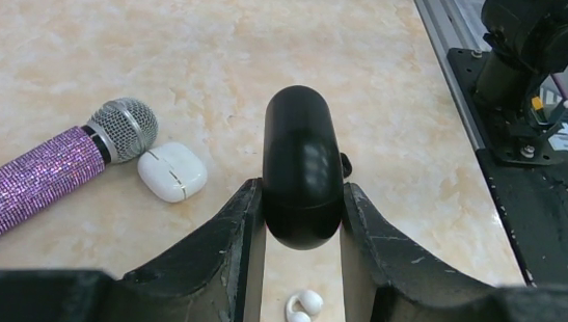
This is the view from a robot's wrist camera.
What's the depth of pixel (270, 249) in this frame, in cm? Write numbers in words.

Thirty-five centimetres.

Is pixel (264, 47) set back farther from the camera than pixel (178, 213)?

Yes.

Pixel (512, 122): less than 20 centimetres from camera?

No.

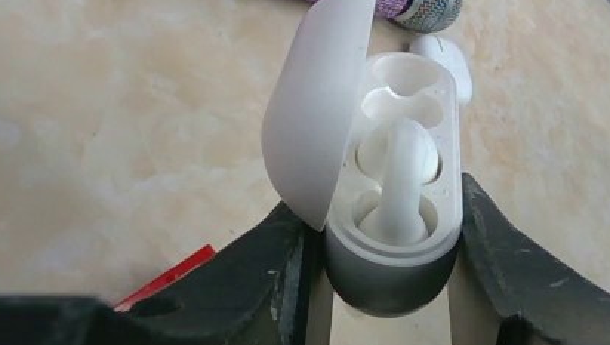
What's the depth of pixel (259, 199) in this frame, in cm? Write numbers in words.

Thirty-two centimetres.

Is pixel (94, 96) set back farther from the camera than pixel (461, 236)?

Yes.

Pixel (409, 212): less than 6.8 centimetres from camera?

No.

